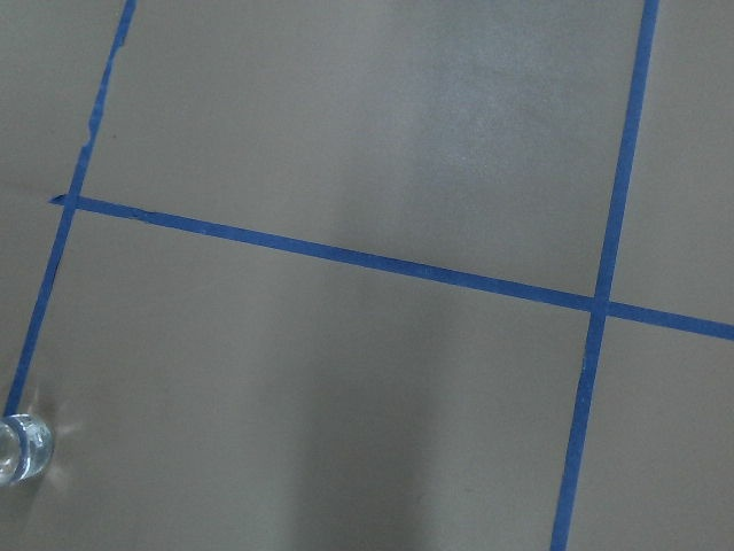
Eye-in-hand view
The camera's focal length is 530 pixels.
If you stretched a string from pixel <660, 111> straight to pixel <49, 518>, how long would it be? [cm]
52.8 centimetres
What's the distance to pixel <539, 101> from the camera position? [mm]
385 millimetres
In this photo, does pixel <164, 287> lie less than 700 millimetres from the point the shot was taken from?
yes
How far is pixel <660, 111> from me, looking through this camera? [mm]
374 millimetres
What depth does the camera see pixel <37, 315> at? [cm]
40.7 centimetres
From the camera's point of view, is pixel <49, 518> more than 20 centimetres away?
yes
